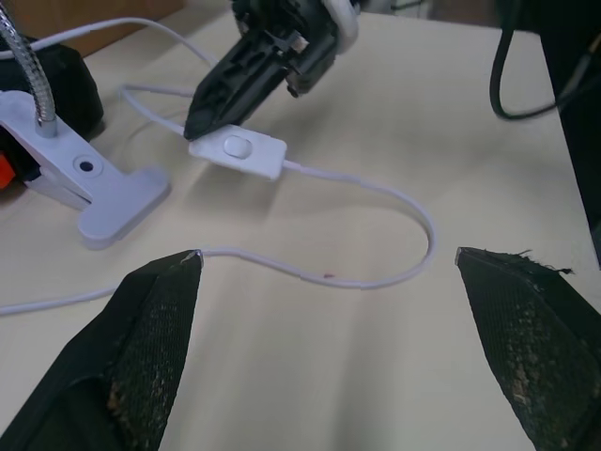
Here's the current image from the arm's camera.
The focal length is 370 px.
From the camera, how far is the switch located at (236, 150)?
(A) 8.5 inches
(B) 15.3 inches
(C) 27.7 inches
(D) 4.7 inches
(A)
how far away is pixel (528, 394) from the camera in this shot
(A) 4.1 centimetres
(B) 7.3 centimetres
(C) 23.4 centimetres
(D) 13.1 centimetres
(B)
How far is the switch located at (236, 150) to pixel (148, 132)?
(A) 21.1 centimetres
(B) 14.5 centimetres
(B)
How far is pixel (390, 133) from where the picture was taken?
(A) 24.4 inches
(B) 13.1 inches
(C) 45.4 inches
(B)
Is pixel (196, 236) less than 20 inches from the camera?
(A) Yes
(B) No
(A)
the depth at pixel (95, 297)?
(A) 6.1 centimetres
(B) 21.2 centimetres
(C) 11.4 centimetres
(B)
